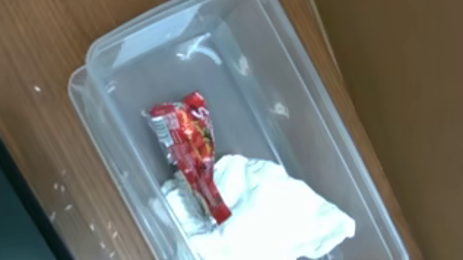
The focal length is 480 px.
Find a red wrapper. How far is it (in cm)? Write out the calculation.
Position in the image: (183, 126)
Opposite edges: (174, 102), (215, 219)
Span in pixels = sqrt((215 - 174)**2 + (219 - 102)**2) = 124 px
Physical span ~ 12.3 cm
Depth = focal length * physical span / span in pixels = 480 * 12.3 / 124 = 47.6 cm
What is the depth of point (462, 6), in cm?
42.4
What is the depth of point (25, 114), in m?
0.442
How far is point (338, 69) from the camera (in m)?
0.577
